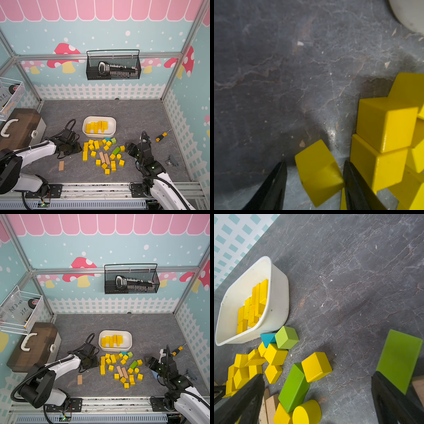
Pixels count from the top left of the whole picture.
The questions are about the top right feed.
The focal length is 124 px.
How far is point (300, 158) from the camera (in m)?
0.09
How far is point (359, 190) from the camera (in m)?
0.07
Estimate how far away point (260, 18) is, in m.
0.07
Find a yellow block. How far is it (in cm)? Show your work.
Position in the image: (319, 176)
Endpoints: (301, 183), (336, 162)
Size in the image = sqrt((336 - 301)^2 + (183 - 162)^2) = 41 px
Actual size ≈ 2.4 cm
Distance from the camera = focal length * actual size / size in the image = 124 * 2.4 / 41 = 7.3 cm
